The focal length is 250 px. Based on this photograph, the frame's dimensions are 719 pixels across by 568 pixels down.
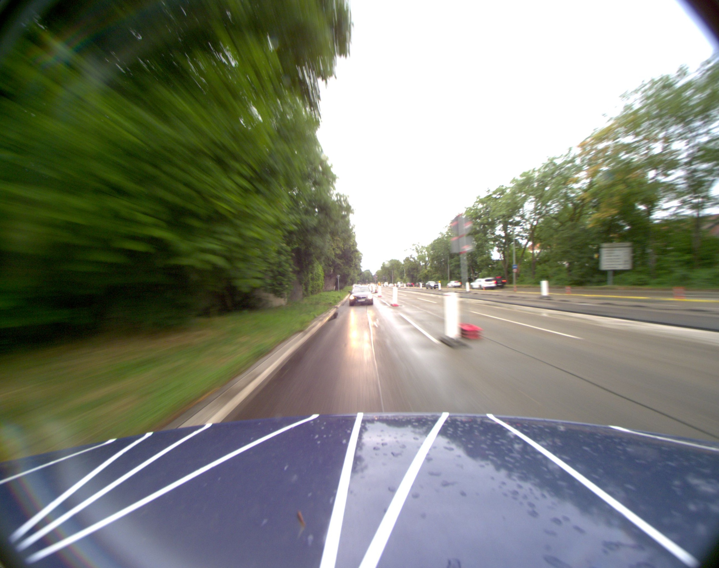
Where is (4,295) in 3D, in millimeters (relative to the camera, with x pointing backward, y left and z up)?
(-3460, 4891, -123)

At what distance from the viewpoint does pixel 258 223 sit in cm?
452

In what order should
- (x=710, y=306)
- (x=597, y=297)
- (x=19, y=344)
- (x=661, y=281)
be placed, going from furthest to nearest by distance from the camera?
(x=661, y=281)
(x=597, y=297)
(x=710, y=306)
(x=19, y=344)

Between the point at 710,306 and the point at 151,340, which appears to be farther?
the point at 710,306

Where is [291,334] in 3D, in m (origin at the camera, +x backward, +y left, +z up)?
(-7.37, 2.04, -1.40)

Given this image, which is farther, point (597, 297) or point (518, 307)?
point (597, 297)

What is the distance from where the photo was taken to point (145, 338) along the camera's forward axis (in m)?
5.12

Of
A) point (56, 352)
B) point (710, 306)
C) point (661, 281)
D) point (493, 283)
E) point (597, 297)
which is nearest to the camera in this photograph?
point (56, 352)

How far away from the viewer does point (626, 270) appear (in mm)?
27004

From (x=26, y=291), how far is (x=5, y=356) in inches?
58.3

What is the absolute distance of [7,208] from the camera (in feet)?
7.90

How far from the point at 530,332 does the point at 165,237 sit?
9.57 m

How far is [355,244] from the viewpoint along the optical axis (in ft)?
145

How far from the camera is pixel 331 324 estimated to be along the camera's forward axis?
421 inches

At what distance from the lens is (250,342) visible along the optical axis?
6.30 meters

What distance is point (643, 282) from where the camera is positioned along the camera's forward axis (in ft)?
74.8

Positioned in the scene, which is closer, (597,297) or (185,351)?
(185,351)

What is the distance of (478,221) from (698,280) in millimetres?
29644

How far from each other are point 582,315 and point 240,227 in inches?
527

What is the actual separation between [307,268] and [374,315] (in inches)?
305

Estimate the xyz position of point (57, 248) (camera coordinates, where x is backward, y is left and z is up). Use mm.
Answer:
(-2833, 3403, 427)

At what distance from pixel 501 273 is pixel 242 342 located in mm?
48268

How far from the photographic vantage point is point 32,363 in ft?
14.3
